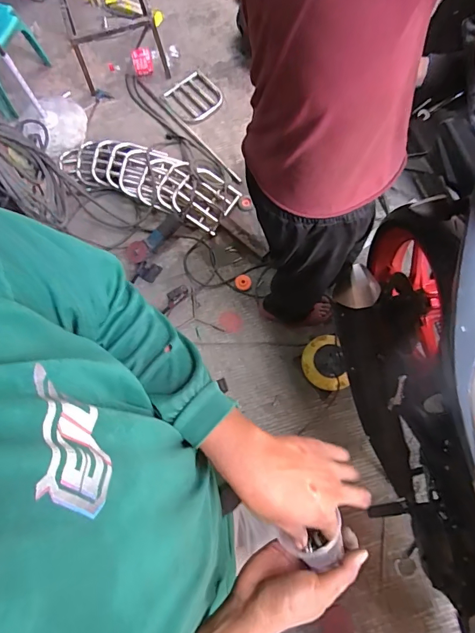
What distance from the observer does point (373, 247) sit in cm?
142.7

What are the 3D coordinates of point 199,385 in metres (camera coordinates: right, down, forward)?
(-0.037, 0.066, 0.392)

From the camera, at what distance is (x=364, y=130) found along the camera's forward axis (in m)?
0.585

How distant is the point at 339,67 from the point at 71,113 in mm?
1872

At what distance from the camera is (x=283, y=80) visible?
0.580 metres

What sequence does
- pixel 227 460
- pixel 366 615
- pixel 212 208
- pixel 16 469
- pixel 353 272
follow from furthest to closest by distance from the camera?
1. pixel 212 208
2. pixel 366 615
3. pixel 353 272
4. pixel 227 460
5. pixel 16 469

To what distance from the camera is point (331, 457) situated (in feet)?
1.331

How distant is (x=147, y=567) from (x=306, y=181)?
600mm

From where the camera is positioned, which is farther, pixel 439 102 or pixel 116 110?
pixel 116 110

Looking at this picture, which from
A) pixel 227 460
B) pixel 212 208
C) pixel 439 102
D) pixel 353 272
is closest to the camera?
pixel 227 460

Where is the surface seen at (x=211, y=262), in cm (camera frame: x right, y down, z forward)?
(-10.9, -22.9, 174.4)

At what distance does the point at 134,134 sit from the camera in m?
1.904

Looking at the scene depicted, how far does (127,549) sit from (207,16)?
8.540ft

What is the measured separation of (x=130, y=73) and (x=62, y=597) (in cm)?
233.5

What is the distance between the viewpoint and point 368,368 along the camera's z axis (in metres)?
1.147

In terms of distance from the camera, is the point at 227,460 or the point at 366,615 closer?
the point at 227,460

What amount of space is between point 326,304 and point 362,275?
0.470m

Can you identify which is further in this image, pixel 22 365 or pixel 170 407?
pixel 170 407

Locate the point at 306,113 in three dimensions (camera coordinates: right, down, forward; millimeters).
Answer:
(98, -288, 586)

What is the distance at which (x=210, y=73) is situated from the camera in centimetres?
202.7

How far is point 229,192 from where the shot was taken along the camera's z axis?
1.788 metres

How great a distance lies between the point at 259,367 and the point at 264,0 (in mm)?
1196

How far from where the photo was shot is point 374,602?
4.261 feet
